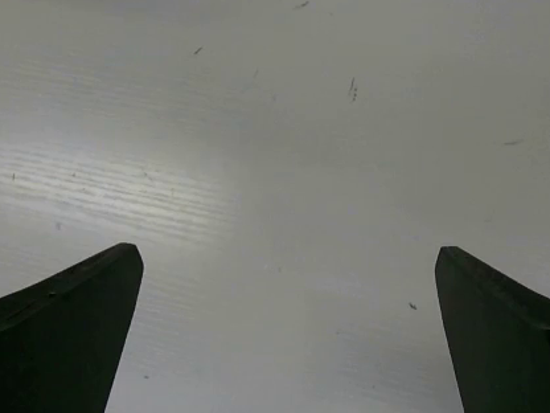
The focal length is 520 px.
How much distance separates the camera from the point at x=147, y=362? A rough figure will do. approx. 36cm
Report the depth value at the point at x=407, y=265. A rough figure will do. approx. 36cm
Work out how far the point at x=242, y=293 is from the camera's viewpoint. A rough figure will do. approx. 36cm
distance from camera to the point at x=179, y=107? A rough figure will do. approx. 38cm
Is the point at x=163, y=343 less than 20cm from the camera? no
What depth does the camera see the point at x=503, y=97 at? A rough figure will do. approx. 36cm
Camera-to-point at x=372, y=219 range? A rough figure will do. approx. 36cm
